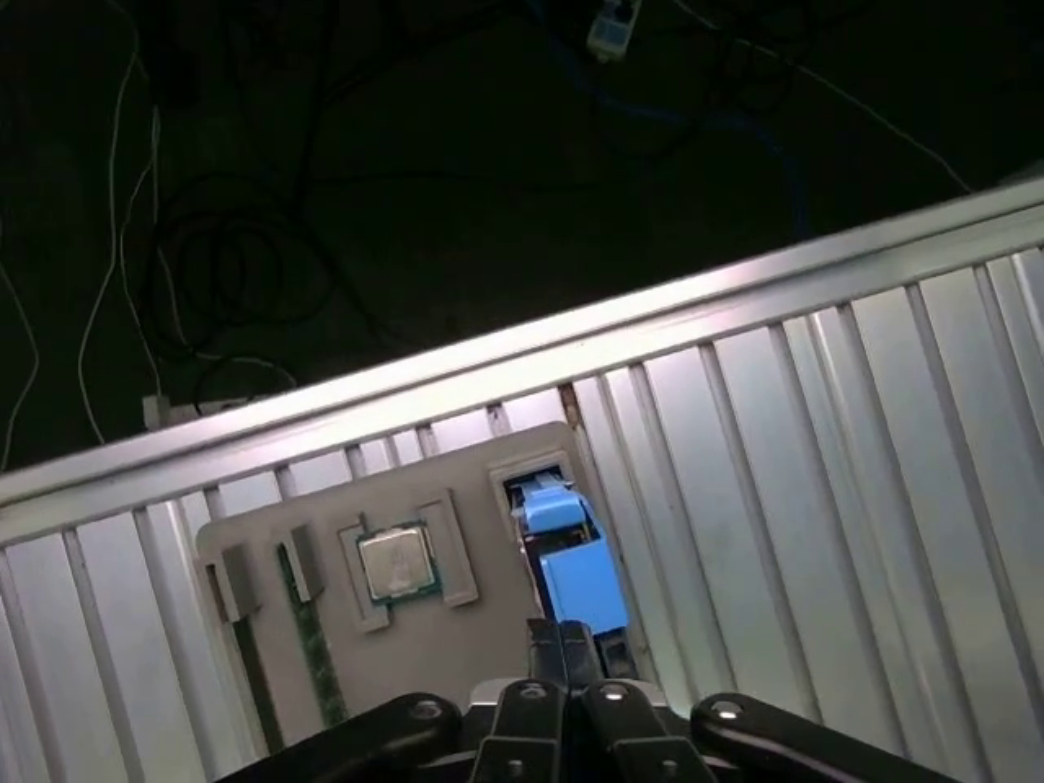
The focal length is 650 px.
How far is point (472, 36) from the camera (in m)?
1.181
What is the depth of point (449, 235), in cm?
118.2
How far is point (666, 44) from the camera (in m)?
1.194
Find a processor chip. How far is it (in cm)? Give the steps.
Location: (397, 555)
Endpoints: (389, 529), (406, 597)
Apparent span = √((406 - 389)² + (597 - 529)²) = 70 px
Actual span ≈ 3.5 cm
Depth = focal length · actual span / apparent span = 650 · 3.5 / 70 = 32.5 cm
